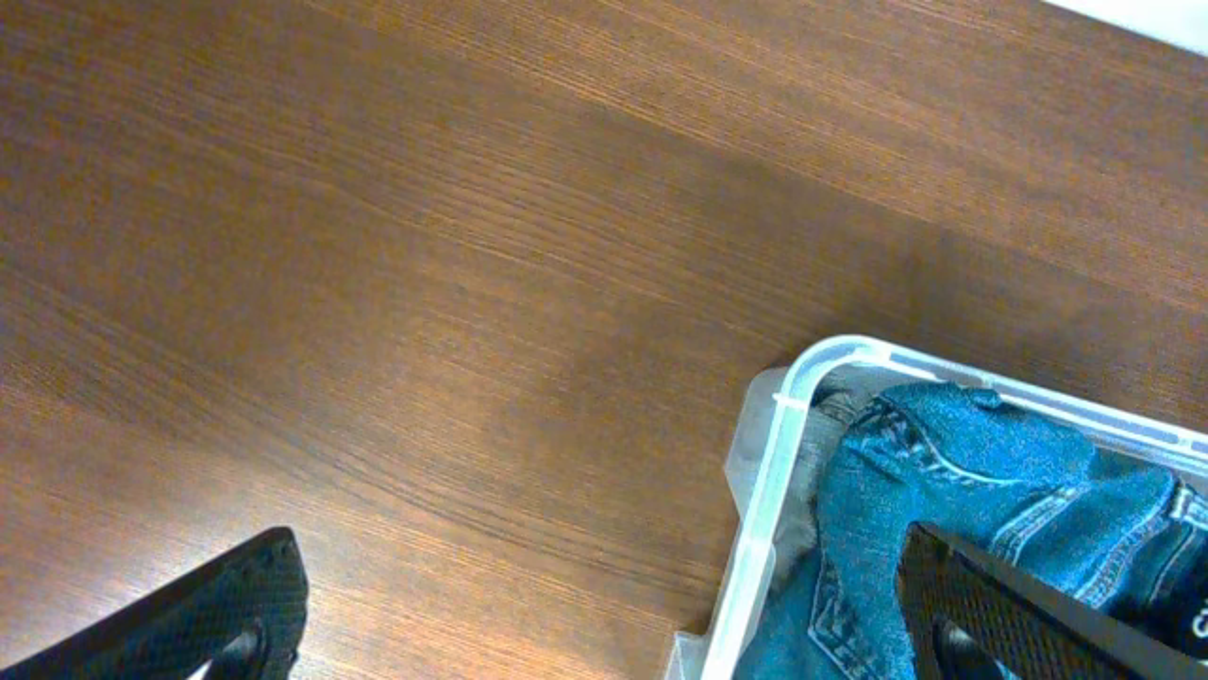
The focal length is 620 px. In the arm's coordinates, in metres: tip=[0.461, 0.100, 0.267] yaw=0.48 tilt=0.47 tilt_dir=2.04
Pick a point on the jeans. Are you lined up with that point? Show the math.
Jeans: pixel (950, 459)
Where the gripper would land: (601, 401)
Gap right in the image ≈ 0.137 m
Gap up in the image ≈ -0.010 m
Image right, in the arm's axes = (cos(yaw), sin(yaw)) = (cos(0.48), sin(0.48)) = (0.887, 0.462)
Image up, in the arm's axes = (-sin(yaw), cos(yaw)) = (-0.462, 0.887)
Move = gap right * image right + gap up * image up = 0.137 * (0.887, 0.462) + (-0.010) * (-0.462, 0.887) = (0.126, 0.054) m
New position = tip + move = (0.461, 0.100) + (0.126, 0.054) = (0.587, 0.154) m
Length of the move = sqrt(0.126^2 + 0.054^2) = 0.137 m
Lined up (within 0.02 m)? 0.137 >= 0.02, so no
